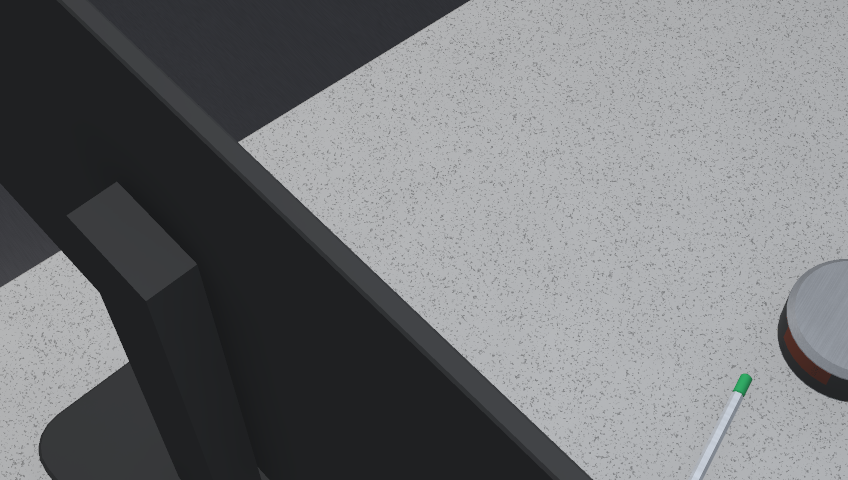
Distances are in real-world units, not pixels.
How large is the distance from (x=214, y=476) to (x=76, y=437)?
153 mm

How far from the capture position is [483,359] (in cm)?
81.5

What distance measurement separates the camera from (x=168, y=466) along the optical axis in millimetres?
768

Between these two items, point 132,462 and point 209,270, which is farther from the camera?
point 132,462

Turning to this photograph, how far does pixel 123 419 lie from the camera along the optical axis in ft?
2.58

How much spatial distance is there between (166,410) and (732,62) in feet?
1.64

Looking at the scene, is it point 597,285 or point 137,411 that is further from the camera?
point 597,285

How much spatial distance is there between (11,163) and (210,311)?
0.769ft

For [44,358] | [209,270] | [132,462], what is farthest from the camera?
[44,358]

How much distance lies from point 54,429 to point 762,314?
0.44 m

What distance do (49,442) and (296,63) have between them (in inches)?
47.57

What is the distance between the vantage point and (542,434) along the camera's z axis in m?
0.36

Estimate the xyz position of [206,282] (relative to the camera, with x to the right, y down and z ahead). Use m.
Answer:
(-0.088, 0.017, 0.538)

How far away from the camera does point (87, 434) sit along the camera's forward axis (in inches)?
30.71

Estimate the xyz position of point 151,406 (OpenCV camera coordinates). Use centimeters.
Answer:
(-14.0, 8.5, 67.8)

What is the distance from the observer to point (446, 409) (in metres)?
0.40

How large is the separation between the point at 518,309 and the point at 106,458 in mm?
266

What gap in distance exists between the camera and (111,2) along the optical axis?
6.548 feet

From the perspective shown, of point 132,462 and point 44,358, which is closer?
point 132,462

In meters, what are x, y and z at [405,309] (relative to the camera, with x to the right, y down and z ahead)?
(-0.005, 0.020, 0.388)

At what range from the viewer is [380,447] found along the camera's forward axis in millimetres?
481

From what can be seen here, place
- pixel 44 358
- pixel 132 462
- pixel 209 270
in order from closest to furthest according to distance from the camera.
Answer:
pixel 209 270
pixel 132 462
pixel 44 358

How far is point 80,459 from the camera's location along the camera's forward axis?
0.77 meters
